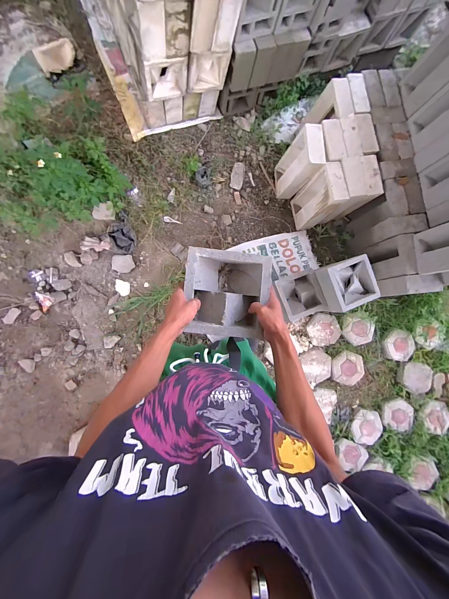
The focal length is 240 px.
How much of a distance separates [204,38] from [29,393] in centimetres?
197.0

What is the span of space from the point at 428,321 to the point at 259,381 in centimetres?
145.2

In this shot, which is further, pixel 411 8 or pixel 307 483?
pixel 411 8

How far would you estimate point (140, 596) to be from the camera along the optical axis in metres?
0.13

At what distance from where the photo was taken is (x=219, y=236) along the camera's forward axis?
1.48 meters

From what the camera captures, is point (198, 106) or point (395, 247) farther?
point (198, 106)

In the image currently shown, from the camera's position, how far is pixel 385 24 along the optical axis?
1249 millimetres

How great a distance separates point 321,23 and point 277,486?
5.713 feet

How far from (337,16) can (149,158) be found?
1.12 meters

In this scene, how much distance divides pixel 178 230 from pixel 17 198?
0.84 m

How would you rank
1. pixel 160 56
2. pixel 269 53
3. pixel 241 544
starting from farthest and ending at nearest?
1. pixel 269 53
2. pixel 160 56
3. pixel 241 544

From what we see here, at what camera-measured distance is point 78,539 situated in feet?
0.51

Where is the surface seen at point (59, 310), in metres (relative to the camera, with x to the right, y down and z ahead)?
(-0.967, 0.065, 1.452)

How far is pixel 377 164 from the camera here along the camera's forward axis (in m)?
1.16

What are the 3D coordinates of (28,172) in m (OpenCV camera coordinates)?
(-0.932, -0.606, 1.168)

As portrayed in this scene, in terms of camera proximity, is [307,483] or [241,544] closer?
[241,544]

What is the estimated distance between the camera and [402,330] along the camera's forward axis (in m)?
1.47

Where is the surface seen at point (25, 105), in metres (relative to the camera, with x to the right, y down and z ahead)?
(-0.904, -0.883, 1.107)

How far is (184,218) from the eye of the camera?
147.7cm

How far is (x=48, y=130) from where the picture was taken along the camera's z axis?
124.2 centimetres

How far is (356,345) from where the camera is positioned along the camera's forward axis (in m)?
1.47

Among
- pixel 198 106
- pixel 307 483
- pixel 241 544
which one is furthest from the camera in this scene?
pixel 198 106

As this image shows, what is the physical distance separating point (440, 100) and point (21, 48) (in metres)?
2.12
